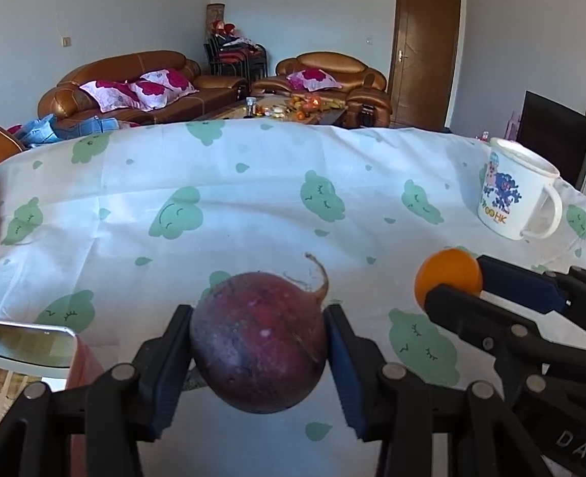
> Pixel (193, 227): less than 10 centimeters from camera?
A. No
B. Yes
A
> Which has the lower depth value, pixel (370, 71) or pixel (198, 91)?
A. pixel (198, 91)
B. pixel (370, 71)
A
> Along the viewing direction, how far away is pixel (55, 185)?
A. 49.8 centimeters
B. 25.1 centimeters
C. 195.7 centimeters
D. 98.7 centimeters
B
